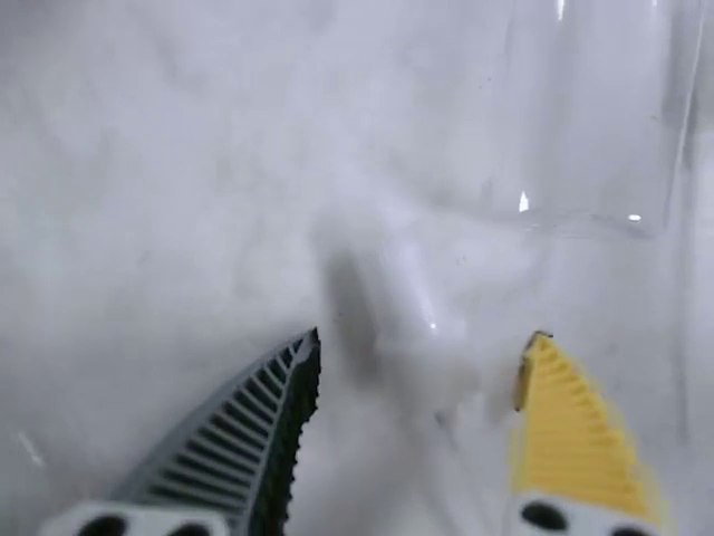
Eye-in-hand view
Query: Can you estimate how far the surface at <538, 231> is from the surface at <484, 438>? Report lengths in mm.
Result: Approx. 71 millimeters.
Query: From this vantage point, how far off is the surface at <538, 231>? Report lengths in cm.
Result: Approx. 17.2 centimeters.
